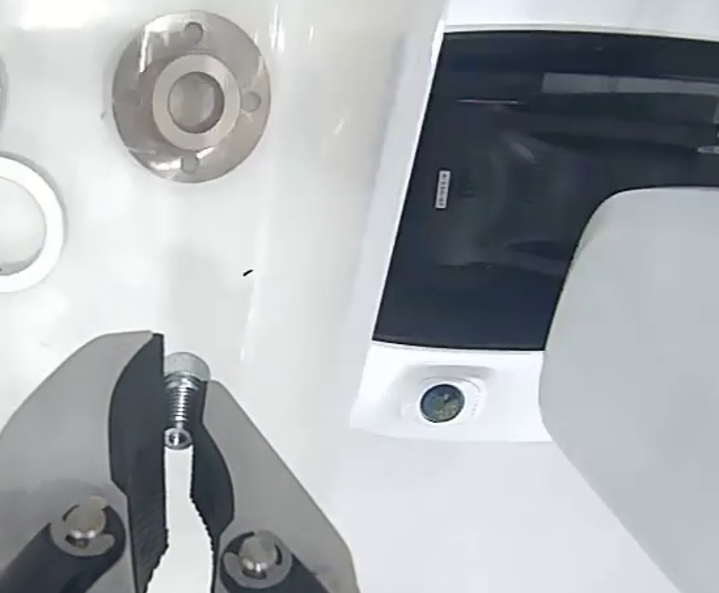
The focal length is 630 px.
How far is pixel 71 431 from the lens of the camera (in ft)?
0.32

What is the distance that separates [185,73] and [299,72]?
0.155 ft

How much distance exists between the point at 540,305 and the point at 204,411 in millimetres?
699

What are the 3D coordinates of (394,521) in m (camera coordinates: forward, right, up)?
(1.261, 0.077, -0.444)

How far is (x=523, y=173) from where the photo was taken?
750 mm

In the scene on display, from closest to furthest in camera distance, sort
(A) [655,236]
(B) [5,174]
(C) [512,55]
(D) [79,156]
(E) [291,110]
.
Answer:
(B) [5,174] → (D) [79,156] → (E) [291,110] → (A) [655,236] → (C) [512,55]

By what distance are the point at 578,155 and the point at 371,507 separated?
29.88 inches

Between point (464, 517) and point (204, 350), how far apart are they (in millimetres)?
1164

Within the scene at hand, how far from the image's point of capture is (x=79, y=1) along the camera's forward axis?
208 millimetres

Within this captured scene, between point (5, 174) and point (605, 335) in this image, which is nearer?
point (5, 174)

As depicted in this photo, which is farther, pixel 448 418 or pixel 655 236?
pixel 448 418

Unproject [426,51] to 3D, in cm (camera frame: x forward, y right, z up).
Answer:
(16.3, 1.4, 5.6)

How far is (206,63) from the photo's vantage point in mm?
208

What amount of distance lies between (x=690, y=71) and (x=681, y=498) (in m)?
0.56

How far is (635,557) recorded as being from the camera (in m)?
1.52

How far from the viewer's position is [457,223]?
0.78m

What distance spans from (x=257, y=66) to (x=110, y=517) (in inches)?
7.22

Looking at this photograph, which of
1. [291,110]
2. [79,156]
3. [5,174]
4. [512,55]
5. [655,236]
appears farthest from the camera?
[512,55]

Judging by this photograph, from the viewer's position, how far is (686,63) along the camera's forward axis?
72.5 centimetres

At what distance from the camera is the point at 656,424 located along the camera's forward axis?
30.9cm

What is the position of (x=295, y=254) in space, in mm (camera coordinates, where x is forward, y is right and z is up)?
(265, -26, 17)

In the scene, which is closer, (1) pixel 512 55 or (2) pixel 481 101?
(1) pixel 512 55

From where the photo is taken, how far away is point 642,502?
1.043ft
